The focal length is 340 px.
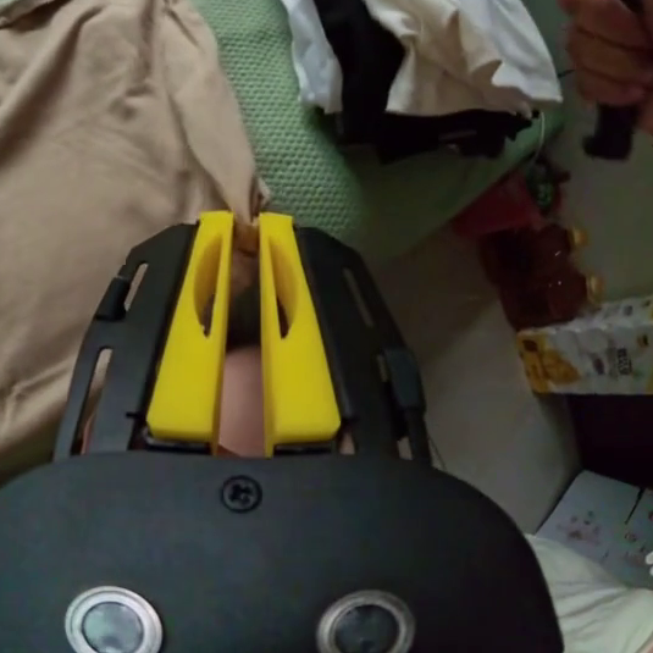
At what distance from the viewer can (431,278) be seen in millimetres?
1159

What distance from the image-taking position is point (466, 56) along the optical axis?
0.19 meters

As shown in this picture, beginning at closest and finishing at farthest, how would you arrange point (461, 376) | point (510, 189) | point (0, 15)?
point (0, 15) < point (510, 189) < point (461, 376)

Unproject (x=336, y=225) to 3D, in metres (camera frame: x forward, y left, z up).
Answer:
(0.340, -0.012, 0.102)

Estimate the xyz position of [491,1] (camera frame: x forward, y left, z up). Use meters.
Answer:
(0.240, -0.205, 0.320)

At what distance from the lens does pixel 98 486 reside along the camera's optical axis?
0.05 metres

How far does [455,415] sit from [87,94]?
133.4 centimetres

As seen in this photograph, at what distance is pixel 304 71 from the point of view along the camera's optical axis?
0.27 meters

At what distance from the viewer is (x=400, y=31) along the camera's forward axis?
0.640ft

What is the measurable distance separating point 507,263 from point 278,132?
1184 millimetres

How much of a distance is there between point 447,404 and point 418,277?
1.496ft

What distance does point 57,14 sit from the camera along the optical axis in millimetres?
170

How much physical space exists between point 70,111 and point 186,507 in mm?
323

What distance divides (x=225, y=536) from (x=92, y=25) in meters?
0.40

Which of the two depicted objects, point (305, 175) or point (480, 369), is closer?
point (305, 175)

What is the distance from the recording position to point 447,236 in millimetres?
1190

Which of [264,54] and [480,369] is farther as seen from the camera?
[480,369]

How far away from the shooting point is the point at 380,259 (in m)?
0.41

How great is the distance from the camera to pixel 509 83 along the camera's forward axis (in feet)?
0.77

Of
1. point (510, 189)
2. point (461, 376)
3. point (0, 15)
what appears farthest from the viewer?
point (461, 376)

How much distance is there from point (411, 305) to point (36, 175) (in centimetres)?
106.6

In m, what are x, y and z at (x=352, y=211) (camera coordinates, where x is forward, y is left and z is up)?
(0.347, -0.030, 0.118)
